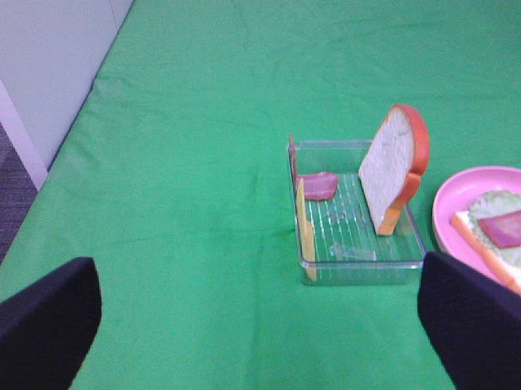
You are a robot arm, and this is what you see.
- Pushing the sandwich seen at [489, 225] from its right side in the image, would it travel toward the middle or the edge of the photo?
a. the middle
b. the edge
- a.
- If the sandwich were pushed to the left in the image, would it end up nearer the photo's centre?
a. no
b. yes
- b.
